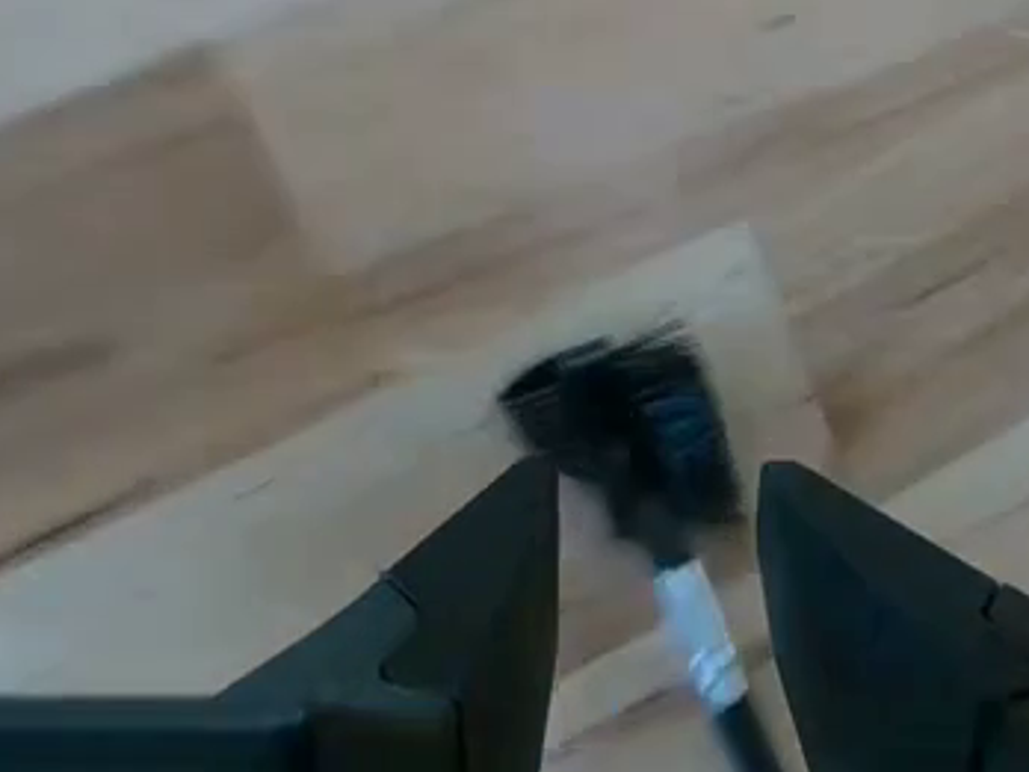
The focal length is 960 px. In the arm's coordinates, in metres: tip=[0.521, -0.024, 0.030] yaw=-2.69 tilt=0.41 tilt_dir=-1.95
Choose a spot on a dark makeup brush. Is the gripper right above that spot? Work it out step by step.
Dark makeup brush: pixel (643, 468)
Spot straight below the gripper: (646, 493)
Error right in the image ~ 0.000 m
Error up in the image ~ 0.003 m
Image right, in the arm's axes = (cos(yaw), sin(yaw)) = (cos(-2.69), sin(-2.69)) = (-0.900, -0.436)
Image up, in the arm's axes = (-sin(yaw), cos(yaw)) = (0.436, -0.900)
Move = error right * image right + error up * image up = 0.000 * (-0.900, -0.436) + 0.003 * (0.436, -0.900) = (0.001, -0.003) m
New position = tip + move = (0.521, -0.024) + (0.001, -0.003) = (0.522, -0.027) m
Distance to move = sqrt(0.001**2 + (-0.003)**2) = 0.003 m
Lined up (within 0.02 m)? 0.003 < 0.02, so yes
